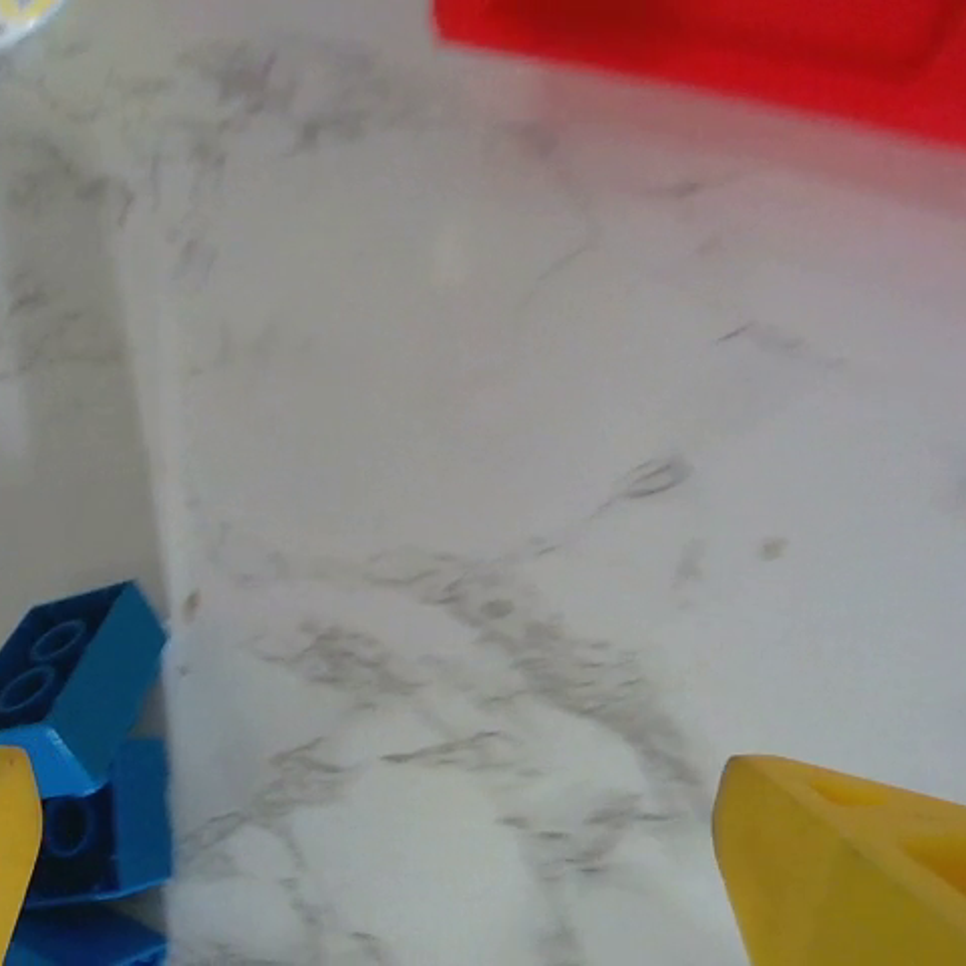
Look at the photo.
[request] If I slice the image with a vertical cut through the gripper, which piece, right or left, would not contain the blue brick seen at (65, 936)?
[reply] right
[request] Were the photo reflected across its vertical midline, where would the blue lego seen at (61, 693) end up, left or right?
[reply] right
